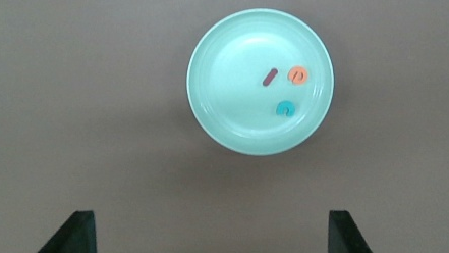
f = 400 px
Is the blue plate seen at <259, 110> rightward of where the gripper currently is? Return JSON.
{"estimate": true}
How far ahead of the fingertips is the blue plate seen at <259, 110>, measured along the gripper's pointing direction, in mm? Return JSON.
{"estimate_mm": 390}
